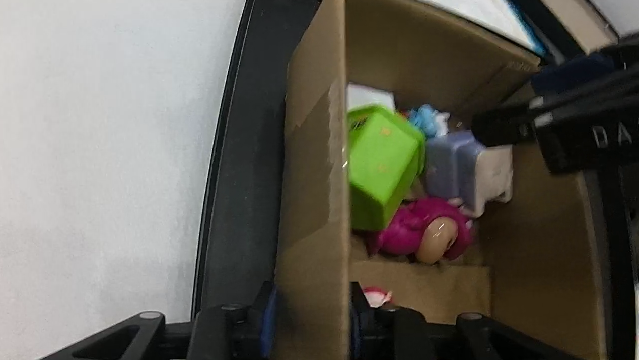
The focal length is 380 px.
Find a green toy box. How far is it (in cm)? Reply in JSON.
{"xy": [385, 148], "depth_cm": 18.9}
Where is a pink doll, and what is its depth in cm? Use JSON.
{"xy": [430, 228], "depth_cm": 21.1}
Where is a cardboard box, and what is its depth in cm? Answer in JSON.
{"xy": [374, 37], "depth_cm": 20.5}
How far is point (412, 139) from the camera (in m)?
0.197
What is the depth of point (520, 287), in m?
0.215
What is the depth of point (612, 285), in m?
0.311
